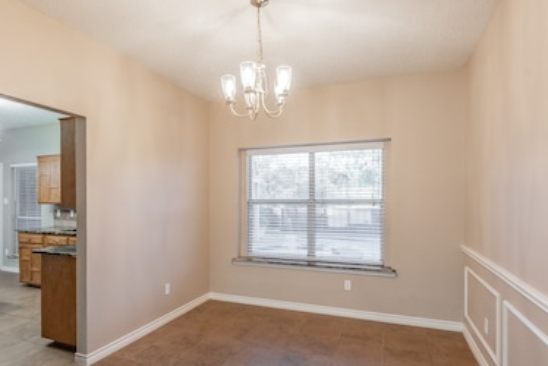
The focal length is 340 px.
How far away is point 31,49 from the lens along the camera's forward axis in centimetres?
233

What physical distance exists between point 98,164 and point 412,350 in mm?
3234

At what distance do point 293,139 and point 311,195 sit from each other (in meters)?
0.72

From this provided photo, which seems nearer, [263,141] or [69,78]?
[69,78]

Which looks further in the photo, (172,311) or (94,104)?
(172,311)

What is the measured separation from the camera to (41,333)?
297 centimetres

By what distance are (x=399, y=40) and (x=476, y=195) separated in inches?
59.1

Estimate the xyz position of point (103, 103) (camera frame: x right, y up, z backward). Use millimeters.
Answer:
(-1501, 682, -2926)

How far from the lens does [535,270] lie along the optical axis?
1.87 metres

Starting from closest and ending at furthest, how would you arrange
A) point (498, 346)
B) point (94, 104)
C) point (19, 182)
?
point (498, 346), point (94, 104), point (19, 182)

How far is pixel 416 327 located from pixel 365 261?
2.79ft

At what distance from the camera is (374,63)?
3.55 m

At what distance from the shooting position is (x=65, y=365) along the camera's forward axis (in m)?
2.60

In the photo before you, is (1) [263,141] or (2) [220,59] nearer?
(2) [220,59]

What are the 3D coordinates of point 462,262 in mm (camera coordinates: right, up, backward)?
(1908, -841, -3619)

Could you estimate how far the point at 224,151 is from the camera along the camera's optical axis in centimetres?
456

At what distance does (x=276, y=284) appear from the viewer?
4236 millimetres

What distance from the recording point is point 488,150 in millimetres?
2792

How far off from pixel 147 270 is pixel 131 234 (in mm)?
439

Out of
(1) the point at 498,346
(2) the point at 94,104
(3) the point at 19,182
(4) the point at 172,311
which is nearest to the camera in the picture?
(1) the point at 498,346

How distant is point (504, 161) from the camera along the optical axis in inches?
94.8

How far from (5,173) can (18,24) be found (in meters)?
5.39

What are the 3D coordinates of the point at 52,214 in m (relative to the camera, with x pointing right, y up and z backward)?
(-4.05, -0.59, -5.89)
